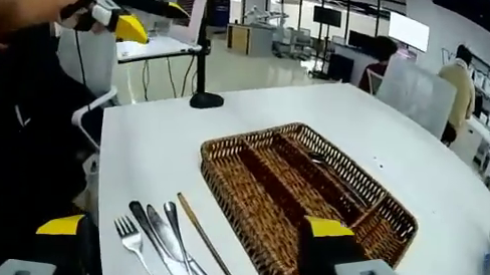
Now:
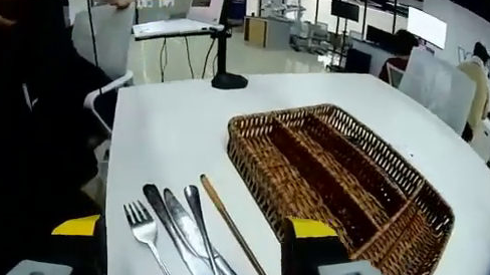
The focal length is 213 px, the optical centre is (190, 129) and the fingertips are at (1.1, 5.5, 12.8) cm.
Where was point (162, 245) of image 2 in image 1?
[147, 252]
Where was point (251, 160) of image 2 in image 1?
[218, 180]
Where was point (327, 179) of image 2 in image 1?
[288, 195]
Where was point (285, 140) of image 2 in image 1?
[252, 160]
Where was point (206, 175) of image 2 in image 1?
[182, 193]
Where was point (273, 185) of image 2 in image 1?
[235, 202]
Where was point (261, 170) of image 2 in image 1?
[226, 189]
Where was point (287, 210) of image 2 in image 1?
[247, 223]
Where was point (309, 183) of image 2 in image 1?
[273, 197]
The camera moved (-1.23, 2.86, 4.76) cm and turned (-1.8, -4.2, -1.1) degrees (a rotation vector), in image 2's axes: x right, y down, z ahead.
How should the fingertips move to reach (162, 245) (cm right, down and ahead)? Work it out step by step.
Same point in image 1: (147, 252)
Lens distortion: too large to triangulate
Depth ~ 19.4 cm
Right of the camera ~ -2.9 cm
Down from the camera ~ 12.0 cm
Offset = (right, down, depth) - fingertips = (-2.9, 12.0, 19.4) - (1.1, 5.5, 12.8) = (-4.0, 6.5, 6.6) cm
Between the fingers? no
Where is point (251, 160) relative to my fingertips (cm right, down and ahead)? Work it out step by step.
Same point in image 1: (218, 180)
Lens distortion: too large to triangulate
Depth ~ 25.0 cm
Right of the camera ~ 7.4 cm
Down from the camera ~ 3.8 cm
Offset = (right, down, depth) - fingertips = (7.4, 3.8, 25.0) - (1.1, 5.5, 12.8) = (6.3, -1.7, 12.2) cm
Between the fingers? no
